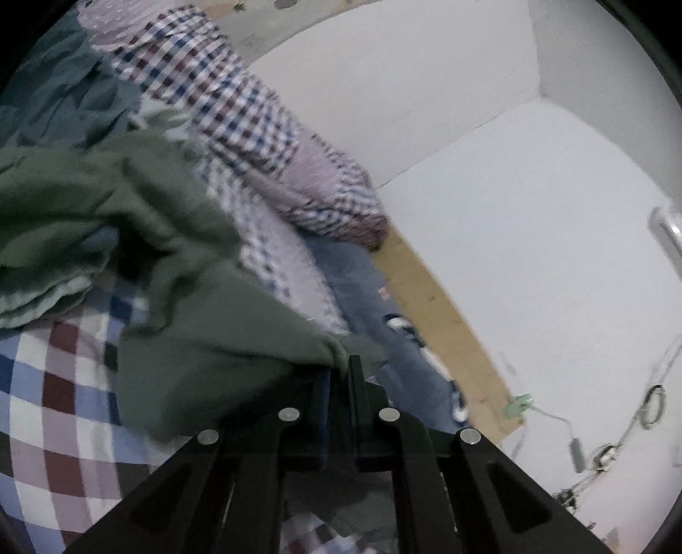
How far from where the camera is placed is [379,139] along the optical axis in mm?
1272

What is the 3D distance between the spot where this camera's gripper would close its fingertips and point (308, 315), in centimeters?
50.8

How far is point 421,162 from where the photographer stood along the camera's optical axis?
58.76 inches

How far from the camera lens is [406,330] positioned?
87.5 centimetres

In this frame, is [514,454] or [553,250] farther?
[553,250]

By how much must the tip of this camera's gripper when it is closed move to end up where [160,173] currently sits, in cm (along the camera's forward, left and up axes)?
(6.5, 17.2, 15.5)

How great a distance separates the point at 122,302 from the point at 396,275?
115.2cm

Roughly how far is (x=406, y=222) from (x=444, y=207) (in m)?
0.238

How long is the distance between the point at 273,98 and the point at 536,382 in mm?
1472

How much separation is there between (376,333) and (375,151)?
3.501 feet

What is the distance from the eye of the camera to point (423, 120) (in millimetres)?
1239

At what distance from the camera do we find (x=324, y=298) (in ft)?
2.732

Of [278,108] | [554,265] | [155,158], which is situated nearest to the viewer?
[155,158]

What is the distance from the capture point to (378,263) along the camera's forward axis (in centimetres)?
128.7

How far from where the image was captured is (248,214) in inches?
24.83

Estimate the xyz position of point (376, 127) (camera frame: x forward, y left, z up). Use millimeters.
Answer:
(1202, -220, 905)

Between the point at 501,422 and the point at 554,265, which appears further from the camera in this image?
the point at 554,265

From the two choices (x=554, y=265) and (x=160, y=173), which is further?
(x=554, y=265)

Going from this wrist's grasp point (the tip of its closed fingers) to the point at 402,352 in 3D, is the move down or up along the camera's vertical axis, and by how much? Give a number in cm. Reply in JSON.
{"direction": "down", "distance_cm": 13.9}

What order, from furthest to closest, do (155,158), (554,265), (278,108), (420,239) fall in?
(420,239) > (554,265) > (278,108) > (155,158)

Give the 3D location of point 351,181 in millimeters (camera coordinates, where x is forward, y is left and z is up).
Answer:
(984, -66, 454)

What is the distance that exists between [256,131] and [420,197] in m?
1.088

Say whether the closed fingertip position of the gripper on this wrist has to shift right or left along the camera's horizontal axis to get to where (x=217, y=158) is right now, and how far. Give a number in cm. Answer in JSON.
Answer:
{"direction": "left", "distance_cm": 31.8}

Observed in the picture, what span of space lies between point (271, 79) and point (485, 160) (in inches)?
51.00

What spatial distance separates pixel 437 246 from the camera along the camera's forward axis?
1255mm

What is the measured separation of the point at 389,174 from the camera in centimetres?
148.7

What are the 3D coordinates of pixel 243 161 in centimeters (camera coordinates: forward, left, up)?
(64.0, 25.9, 37.5)
